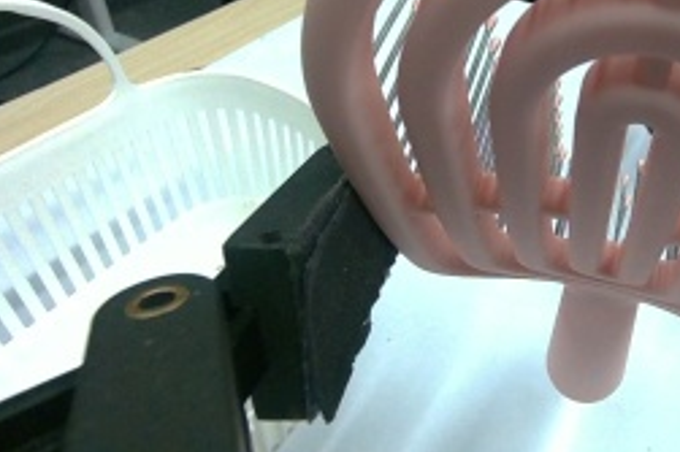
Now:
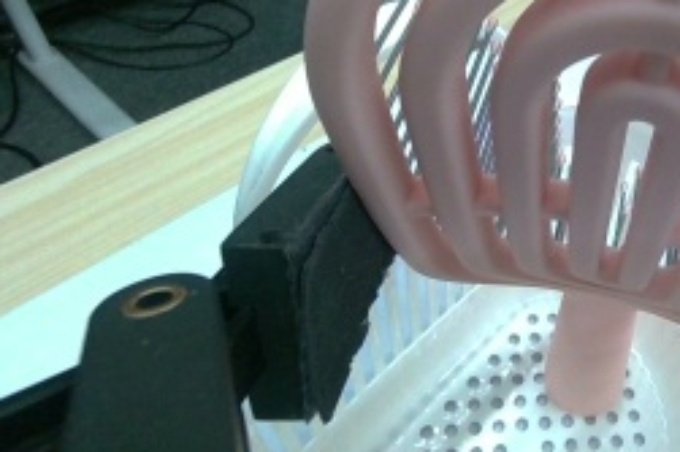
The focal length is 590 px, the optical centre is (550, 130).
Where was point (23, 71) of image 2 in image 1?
out of view
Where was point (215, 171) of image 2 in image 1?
out of view
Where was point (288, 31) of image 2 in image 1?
hidden
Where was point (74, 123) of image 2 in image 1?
out of view
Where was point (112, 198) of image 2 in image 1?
out of view
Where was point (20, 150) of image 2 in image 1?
out of view
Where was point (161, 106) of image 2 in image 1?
out of view
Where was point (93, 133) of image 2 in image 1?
out of view
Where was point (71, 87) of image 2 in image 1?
out of view
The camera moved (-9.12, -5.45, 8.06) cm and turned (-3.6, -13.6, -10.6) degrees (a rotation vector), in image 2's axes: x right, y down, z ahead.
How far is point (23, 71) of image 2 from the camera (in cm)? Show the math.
Same point in image 1: out of view, so can't triangulate
Estimated depth ~ 127.1 cm
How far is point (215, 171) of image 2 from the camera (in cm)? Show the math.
Same point in image 1: out of view, so can't triangulate
Estimated depth ~ 31.0 cm
